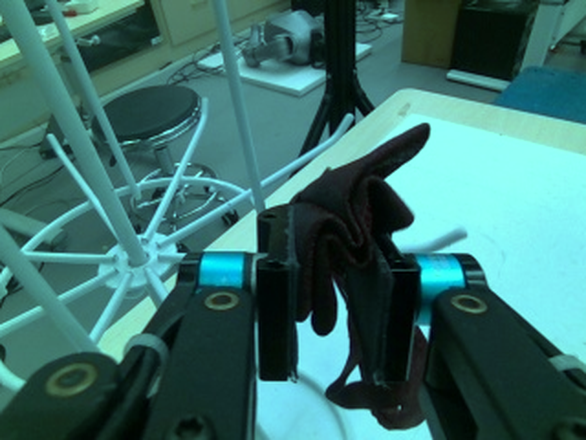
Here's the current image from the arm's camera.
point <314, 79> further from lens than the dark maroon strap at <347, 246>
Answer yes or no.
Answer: Yes
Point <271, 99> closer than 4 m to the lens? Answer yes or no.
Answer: Yes
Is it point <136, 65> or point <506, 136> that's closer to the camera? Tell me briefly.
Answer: Closer: point <506, 136>
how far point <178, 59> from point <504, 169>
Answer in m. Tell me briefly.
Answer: It comes to 2.66 m.
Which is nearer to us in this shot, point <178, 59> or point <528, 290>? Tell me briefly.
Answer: The nearer one is point <528, 290>.
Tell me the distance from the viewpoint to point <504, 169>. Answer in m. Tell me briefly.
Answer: Its depth is about 0.48 m.
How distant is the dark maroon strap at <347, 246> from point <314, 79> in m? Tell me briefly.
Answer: Around 2.19 m.
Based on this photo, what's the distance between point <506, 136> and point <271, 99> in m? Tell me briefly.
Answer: I'd say 1.71 m.
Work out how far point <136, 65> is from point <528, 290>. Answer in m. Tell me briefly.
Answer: Looks like 2.66 m.
